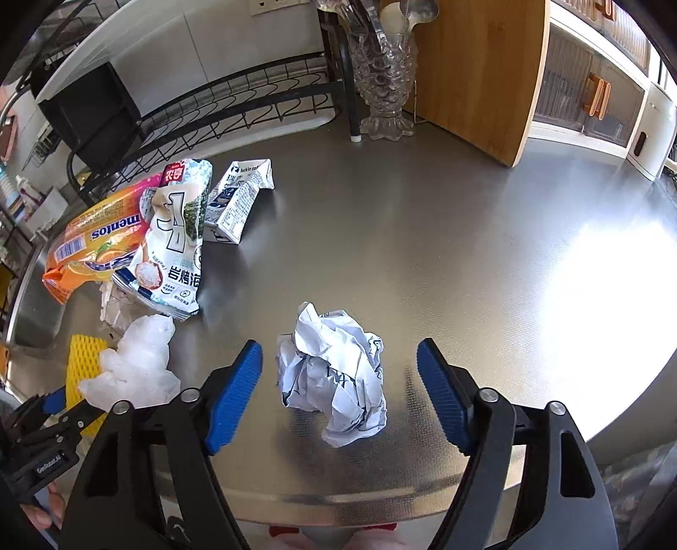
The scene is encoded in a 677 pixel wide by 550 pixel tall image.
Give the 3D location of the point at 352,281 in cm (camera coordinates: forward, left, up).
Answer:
(17.4, -1.0, -0.2)

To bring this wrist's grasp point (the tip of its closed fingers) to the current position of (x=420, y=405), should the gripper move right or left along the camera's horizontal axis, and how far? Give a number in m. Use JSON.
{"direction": "right", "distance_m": 0.044}

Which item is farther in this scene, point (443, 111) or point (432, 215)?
point (443, 111)

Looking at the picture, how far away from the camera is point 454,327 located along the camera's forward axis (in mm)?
147

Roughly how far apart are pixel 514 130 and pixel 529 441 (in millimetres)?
263

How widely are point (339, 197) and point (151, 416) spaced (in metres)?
0.206

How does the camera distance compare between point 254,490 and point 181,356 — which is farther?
point 181,356

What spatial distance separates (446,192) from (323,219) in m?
0.111

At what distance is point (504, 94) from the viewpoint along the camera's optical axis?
163mm

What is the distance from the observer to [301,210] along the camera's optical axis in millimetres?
216

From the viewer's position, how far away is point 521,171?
21.8 cm

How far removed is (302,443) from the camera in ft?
0.403

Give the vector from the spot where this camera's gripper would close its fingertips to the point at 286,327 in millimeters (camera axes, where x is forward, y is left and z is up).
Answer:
(32, 34, 5)

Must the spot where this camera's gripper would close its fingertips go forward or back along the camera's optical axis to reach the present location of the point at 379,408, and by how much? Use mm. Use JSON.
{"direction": "back", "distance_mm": 24}

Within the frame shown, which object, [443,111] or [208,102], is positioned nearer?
[443,111]

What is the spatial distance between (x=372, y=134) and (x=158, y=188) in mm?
227

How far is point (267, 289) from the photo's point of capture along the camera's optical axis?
0.587 feet

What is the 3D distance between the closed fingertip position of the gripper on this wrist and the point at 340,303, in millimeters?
42

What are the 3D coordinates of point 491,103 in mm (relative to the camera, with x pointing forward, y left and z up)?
(185, -155, 176)

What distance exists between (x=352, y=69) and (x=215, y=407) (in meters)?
0.274

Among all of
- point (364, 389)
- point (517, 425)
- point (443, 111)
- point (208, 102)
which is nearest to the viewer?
point (517, 425)

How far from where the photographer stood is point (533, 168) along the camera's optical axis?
22.0cm

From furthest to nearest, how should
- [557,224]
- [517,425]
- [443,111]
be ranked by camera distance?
[443,111]
[557,224]
[517,425]

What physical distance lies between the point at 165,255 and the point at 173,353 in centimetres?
7.4

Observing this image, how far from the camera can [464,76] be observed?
18.6 cm

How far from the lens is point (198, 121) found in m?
0.203

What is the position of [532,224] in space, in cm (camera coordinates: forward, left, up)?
(17.9, -17.1, 4.8)
